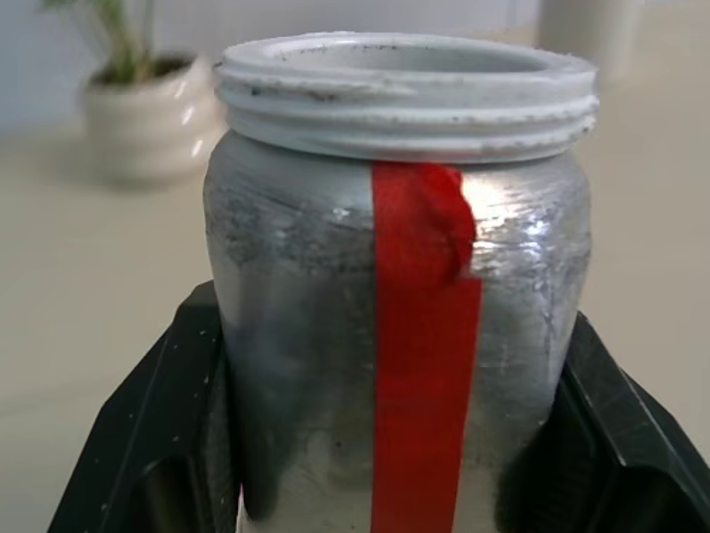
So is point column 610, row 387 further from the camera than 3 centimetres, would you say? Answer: yes
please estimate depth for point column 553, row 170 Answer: 6.2 centimetres
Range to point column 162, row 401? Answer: 6.2 centimetres
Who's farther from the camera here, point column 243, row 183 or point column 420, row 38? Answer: point column 420, row 38
